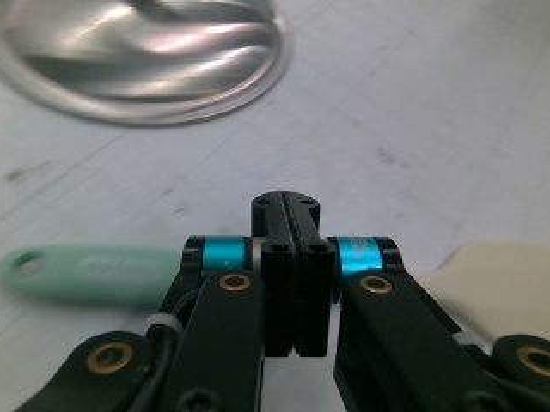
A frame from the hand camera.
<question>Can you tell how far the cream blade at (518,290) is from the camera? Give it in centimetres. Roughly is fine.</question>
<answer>~15 centimetres</answer>
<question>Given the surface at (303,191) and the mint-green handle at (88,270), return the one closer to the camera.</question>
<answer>the mint-green handle at (88,270)</answer>
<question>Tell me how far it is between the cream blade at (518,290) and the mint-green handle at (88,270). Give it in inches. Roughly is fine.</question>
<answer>~6 inches</answer>
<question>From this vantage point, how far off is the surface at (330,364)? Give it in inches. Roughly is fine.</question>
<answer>~4 inches</answer>
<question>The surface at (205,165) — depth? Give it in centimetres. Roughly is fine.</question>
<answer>~14 centimetres</answer>
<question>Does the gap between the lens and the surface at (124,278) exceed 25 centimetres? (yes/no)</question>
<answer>no</answer>
